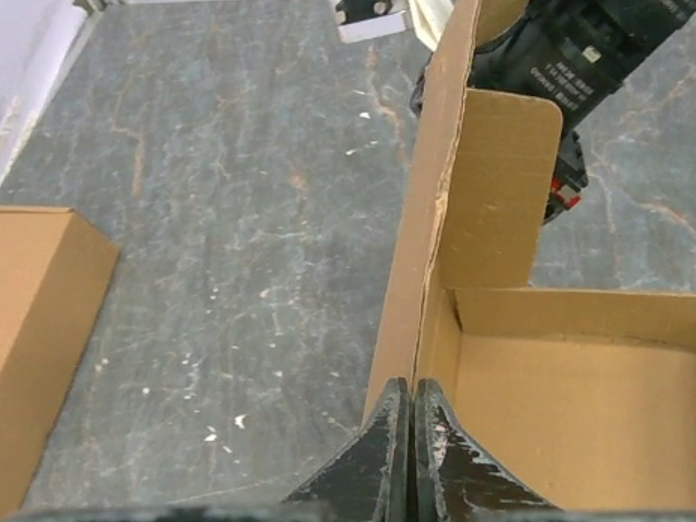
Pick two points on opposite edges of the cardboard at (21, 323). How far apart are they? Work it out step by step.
Real size ≈ 24.1 cm
Endpoints: (21, 208), (21, 500)
Size in the image = 500 - 208 = 292 px
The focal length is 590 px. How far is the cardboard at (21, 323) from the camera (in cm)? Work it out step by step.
Distance = focal length × real size / size in the image = 590 × 24.1 / 292 = 48.7 cm
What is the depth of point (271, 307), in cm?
48.9
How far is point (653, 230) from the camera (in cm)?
46.6
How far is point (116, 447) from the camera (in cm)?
45.3
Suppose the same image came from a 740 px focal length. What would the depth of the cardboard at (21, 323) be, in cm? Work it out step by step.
Distance = focal length × real size / size in the image = 740 × 24.1 / 292 = 61.1 cm
